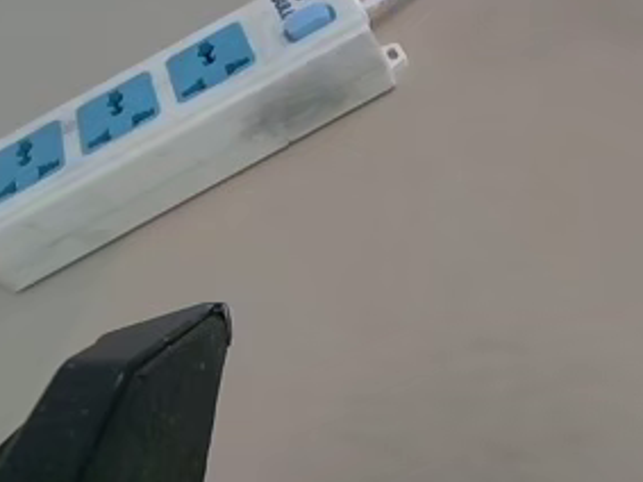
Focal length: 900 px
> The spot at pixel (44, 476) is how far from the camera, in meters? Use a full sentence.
The estimated depth of the spot at pixel (44, 476) from the camera is 0.067 meters.
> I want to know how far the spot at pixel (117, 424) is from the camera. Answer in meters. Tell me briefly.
The depth of the spot at pixel (117, 424) is 0.073 meters.
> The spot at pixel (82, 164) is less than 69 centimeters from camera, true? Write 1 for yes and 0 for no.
1
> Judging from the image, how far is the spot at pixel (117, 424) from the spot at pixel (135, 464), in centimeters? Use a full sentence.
The real-world distance between the spot at pixel (117, 424) and the spot at pixel (135, 464) is approximately 0.5 centimeters.
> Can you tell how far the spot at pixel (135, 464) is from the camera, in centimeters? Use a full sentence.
From the lens, the spot at pixel (135, 464) is about 7.6 centimeters away.
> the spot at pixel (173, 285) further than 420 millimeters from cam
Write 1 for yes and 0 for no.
0
